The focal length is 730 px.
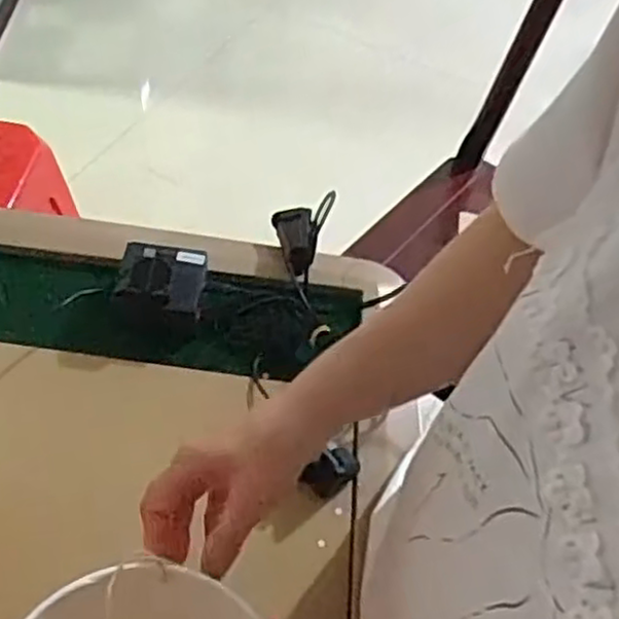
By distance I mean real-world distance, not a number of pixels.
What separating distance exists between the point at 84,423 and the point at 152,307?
0.116 meters

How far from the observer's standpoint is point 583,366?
29.0 centimetres

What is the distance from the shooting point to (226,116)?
225.9 cm

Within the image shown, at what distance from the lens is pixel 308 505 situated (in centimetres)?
57.6

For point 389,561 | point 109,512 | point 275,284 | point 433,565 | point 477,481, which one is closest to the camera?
point 477,481

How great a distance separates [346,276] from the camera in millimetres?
714

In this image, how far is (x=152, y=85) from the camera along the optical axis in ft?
6.701

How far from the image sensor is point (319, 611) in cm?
53.6

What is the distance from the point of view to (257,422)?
433mm

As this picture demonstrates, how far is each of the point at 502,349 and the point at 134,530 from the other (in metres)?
0.389

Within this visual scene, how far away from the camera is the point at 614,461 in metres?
0.268

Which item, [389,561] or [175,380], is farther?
[175,380]

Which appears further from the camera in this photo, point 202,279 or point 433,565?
point 202,279

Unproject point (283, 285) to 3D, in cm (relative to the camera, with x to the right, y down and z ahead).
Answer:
(-2.8, -2.3, 68.5)

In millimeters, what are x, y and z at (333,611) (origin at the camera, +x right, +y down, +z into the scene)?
(13, 211, 536)

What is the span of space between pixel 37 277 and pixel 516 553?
1.644 feet

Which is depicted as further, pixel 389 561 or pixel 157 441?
pixel 157 441

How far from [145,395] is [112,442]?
49 mm

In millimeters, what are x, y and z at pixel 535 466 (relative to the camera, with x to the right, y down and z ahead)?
(81, 58, 302)

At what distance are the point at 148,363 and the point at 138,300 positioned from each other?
0.185ft

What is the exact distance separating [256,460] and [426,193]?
0.917 metres

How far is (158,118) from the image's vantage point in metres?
2.003

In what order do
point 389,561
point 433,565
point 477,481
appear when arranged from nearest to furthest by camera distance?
1. point 477,481
2. point 433,565
3. point 389,561
